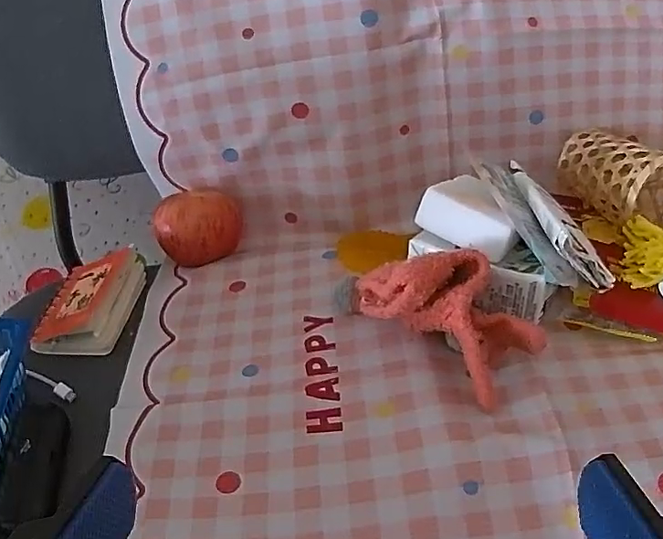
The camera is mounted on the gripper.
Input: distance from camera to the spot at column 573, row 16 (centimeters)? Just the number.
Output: 44.6
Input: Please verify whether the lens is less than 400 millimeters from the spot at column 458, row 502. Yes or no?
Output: Yes.
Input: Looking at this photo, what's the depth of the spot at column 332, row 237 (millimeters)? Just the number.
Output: 537
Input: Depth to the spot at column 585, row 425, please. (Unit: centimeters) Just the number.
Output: 31.1
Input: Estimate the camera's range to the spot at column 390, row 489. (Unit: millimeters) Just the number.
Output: 291
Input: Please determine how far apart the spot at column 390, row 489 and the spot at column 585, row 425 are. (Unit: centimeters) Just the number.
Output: 12.8
